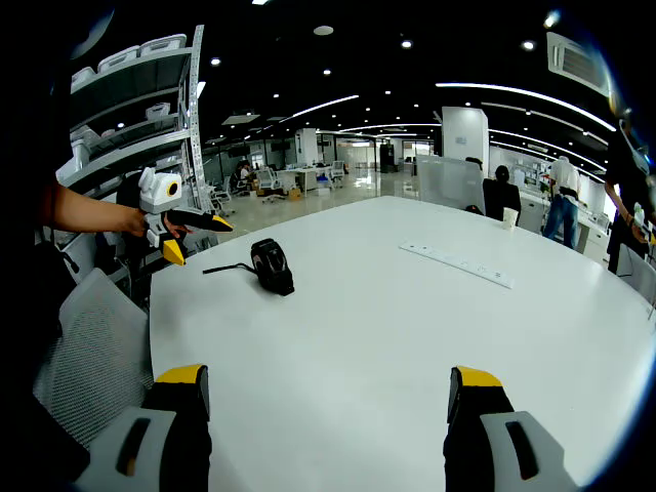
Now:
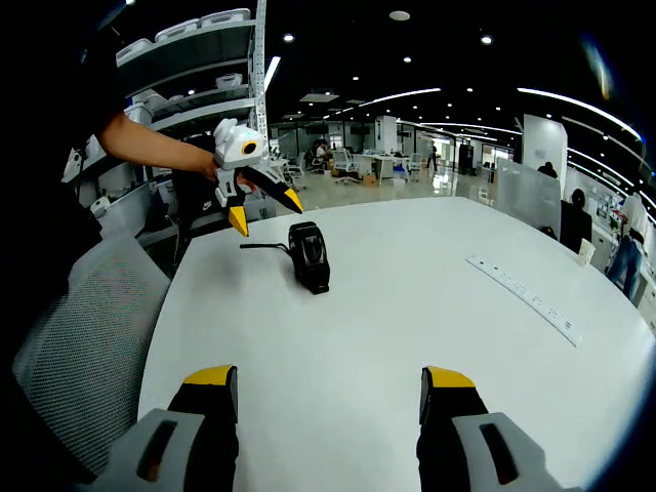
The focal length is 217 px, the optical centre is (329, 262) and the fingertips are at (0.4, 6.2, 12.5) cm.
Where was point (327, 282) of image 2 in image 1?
[292, 284]
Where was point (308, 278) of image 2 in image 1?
[275, 283]
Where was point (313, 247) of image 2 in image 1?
[276, 258]
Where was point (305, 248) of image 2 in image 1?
[271, 260]
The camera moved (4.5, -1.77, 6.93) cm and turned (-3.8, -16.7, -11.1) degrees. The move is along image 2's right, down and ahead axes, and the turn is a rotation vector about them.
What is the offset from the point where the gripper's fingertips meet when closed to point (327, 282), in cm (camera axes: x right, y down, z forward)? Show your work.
Match in image 1: (292, 284)
Lens distortion: small
Corrected for the turn = (292, 284) rotated by (3.8, 16.7, 11.1) degrees = (353, 268)
Parallax in x = 353 - 327 = 26 px
Pixels from centre = 353 - 329 = 24 px
Depth = (focal length · move right - pixels from centre · move ahead) / parallax = (217 · 4.5 - 24 · 6.93) / 26 = (976.5 - 166.32) / 26 = 810.18 / 26 = 31.2 cm
Right of the camera = (x - centre x) · depth / focal length = (327 - 329) · 31.2 / 217 = -0.3 cm
Down from the camera = (y - centre y) · depth / focal length = (282 - 262) · 31.2 / 217 = 2.9 cm
Offset = (right, down, depth) - fingertips = (-0.3, 2.9, 31.2) - (0.4, 6.2, 12.5) = (-0.7, -3.3, 18.7) cm
Between the fingers? no
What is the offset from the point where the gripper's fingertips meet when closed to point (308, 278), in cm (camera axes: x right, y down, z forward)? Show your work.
Match in image 1: (275, 283)
Lens distortion: small
Corrected for the turn = (275, 283) rotated by (3.8, 16.7, 11.1) degrees = (337, 264)
Parallax in x = 337 - 308 = 29 px
Pixels from centre = 337 - 329 = 8 px
Depth = (focal length · move right - pixels from centre · move ahead) / parallax = (217 · 4.5 - 8 · 6.93) / 29 = (976.5 - 55.44) / 29 = 921.06 / 29 = 31.8 cm
Right of the camera = (x - centre x) · depth / focal length = (308 - 329) · 31.8 / 217 = -3.1 cm
Down from the camera = (y - centre y) · depth / focal length = (278 - 262) · 31.8 / 217 = 2.3 cm
Offset = (right, down, depth) - fingertips = (-3.1, 2.3, 31.8) - (0.4, 6.2, 12.5) = (-3.5, -3.9, 19.3) cm
Between the fingers? no
